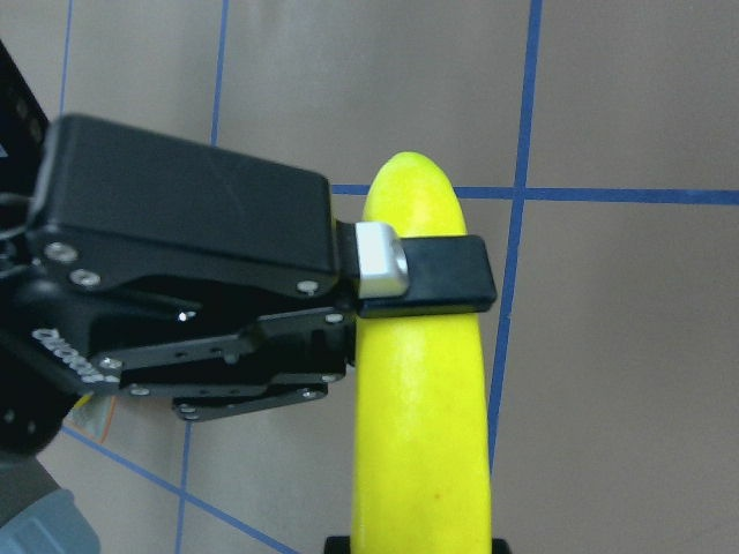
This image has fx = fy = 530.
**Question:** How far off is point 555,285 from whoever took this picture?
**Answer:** 42.7 centimeters.

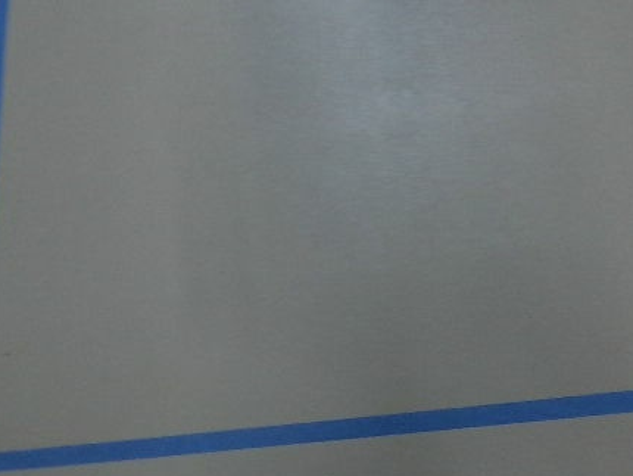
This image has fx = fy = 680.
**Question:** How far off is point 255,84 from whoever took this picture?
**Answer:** 39.6 centimeters.

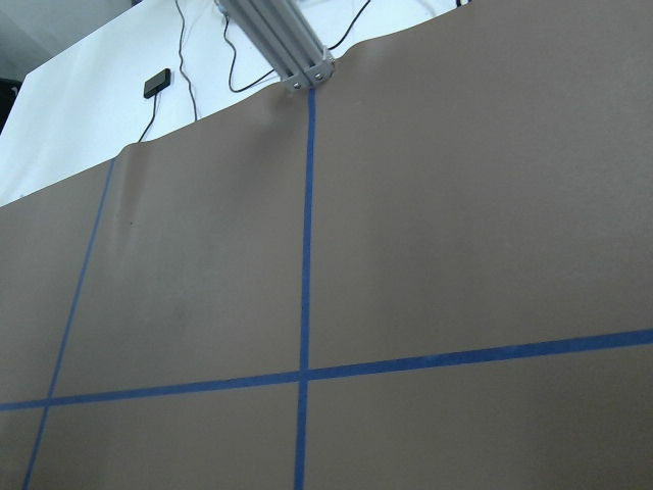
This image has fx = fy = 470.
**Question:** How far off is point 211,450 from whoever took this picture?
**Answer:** 46.7 centimeters.

